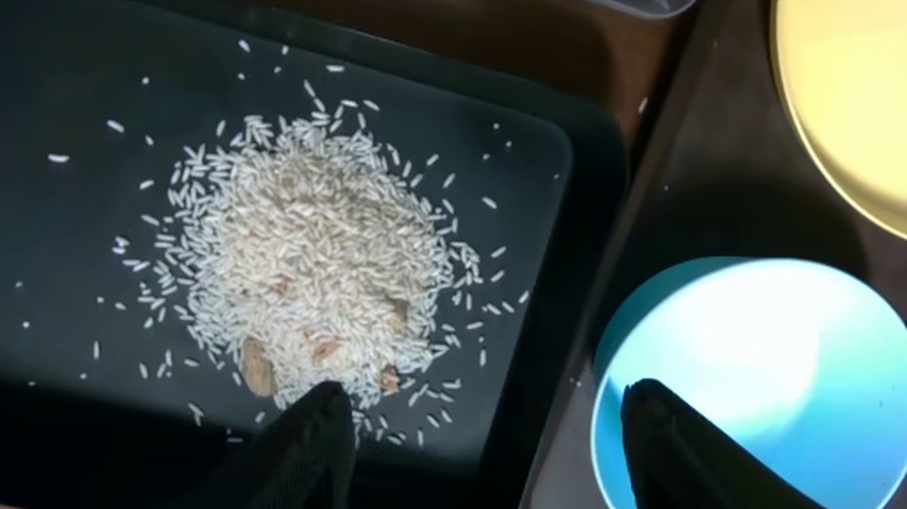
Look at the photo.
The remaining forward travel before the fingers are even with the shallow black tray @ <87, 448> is 4 in.
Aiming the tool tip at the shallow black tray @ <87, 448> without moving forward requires 6 in left and 5 in down.
